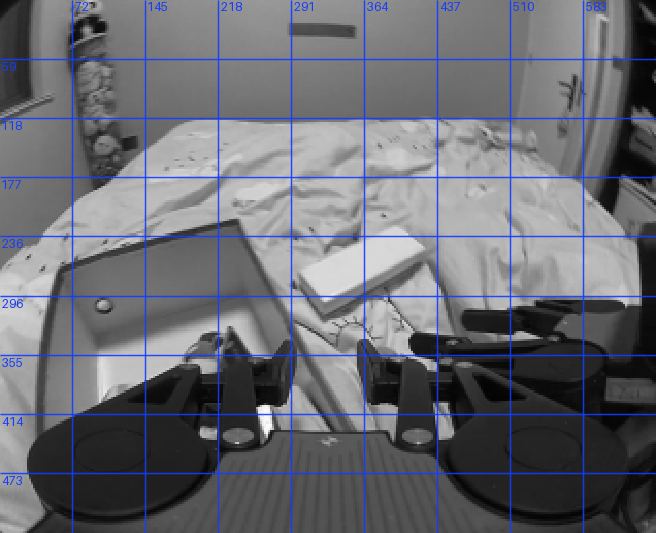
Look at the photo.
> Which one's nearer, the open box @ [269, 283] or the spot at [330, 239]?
the open box @ [269, 283]
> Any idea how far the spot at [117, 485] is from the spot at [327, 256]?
39.2 cm
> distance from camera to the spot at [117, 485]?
3.7 cm
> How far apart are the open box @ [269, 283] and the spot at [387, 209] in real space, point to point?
35.3 cm
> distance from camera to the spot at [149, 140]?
172.6 cm
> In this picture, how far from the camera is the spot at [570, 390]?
9.1 cm
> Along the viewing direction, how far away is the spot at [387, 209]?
54.6 cm
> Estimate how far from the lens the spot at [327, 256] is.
42.2 cm
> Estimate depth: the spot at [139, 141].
171.0 cm
